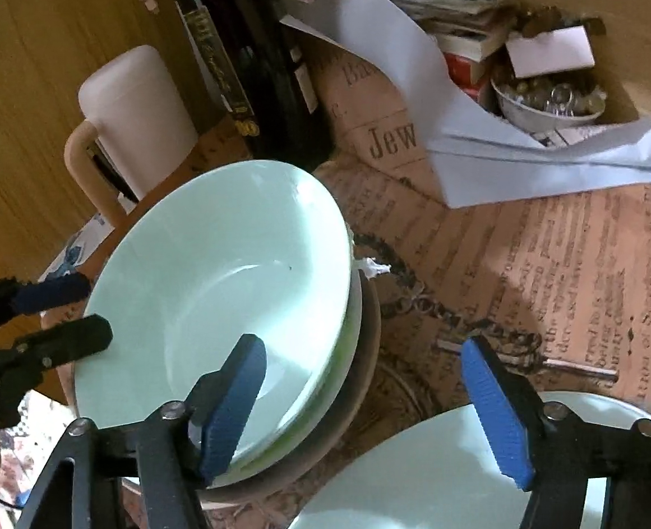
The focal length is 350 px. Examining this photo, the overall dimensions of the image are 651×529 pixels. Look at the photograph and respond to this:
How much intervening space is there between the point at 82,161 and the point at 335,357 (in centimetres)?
24.1

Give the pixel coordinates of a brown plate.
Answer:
[365,350]

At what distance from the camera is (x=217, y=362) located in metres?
0.16

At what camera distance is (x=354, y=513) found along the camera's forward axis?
0.337 ft

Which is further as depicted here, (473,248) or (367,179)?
(367,179)

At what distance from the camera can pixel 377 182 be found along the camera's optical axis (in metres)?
0.24

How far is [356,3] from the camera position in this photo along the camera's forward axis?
0.649 ft

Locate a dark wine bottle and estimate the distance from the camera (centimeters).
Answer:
(241, 53), 19.8 centimeters

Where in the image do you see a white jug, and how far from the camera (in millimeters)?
(135, 103), 213 millimeters

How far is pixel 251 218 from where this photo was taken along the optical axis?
0.559 feet

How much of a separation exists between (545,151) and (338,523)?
0.27m

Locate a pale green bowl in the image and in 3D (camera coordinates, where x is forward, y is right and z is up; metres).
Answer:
[214, 277], at (0.185, -0.062, -0.008)

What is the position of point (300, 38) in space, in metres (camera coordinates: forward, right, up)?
(0.220, -0.023, 0.169)

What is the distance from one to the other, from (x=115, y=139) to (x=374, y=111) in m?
0.20

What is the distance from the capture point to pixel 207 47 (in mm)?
195

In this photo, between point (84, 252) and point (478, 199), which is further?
point (84, 252)

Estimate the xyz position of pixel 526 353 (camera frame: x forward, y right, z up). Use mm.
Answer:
(149, 101, -47)

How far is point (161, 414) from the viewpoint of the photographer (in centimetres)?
7.1

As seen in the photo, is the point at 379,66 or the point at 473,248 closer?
the point at 473,248

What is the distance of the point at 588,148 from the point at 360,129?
181 millimetres

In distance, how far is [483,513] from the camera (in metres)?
0.10
